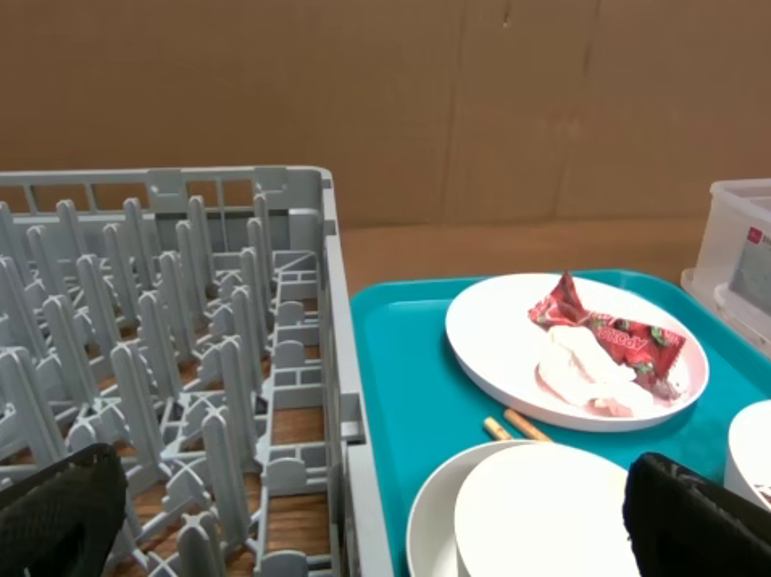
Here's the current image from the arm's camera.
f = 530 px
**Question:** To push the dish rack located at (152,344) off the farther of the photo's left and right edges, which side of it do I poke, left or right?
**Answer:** Left

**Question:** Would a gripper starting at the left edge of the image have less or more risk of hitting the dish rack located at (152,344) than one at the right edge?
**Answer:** More

